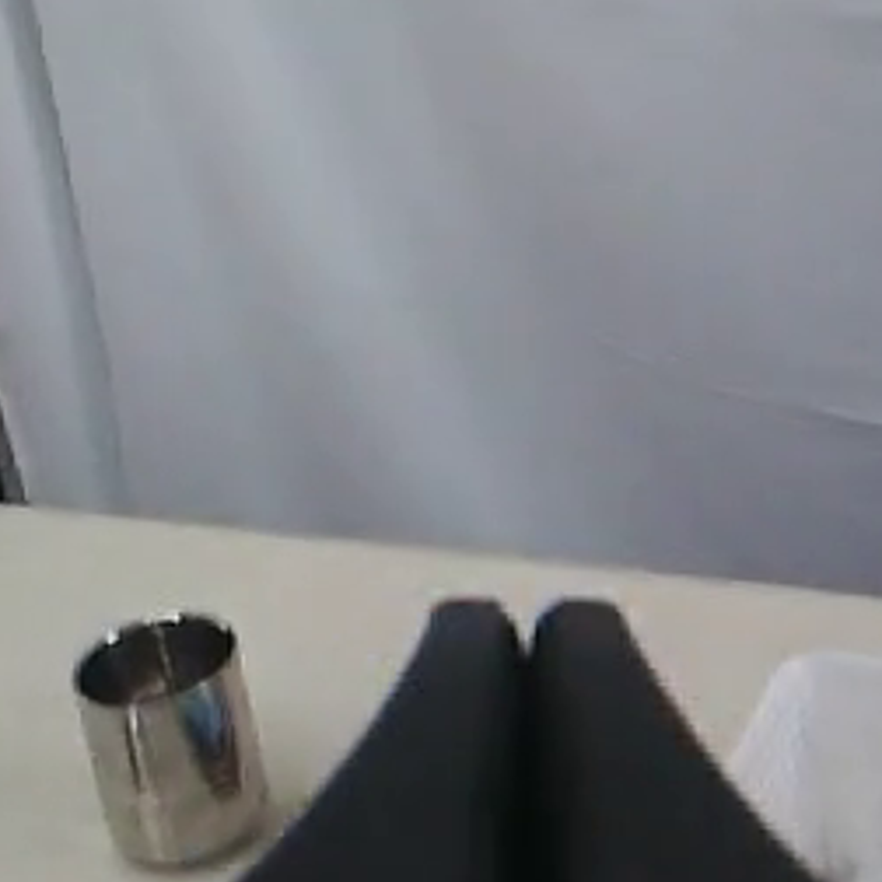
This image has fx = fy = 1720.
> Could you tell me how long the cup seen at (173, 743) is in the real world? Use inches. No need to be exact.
about 4 inches
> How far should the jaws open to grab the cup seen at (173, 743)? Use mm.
about 63 millimeters
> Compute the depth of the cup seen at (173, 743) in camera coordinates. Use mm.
about 666 millimeters
